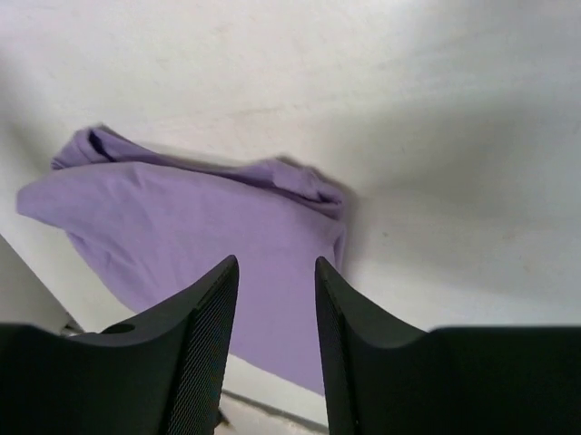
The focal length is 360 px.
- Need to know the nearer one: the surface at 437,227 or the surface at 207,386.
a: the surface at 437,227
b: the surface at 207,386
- b
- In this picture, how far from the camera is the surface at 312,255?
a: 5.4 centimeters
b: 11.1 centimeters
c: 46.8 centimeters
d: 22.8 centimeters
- d
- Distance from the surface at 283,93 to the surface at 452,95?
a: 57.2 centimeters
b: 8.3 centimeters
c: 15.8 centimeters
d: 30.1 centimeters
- b
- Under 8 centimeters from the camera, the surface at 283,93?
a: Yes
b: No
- b
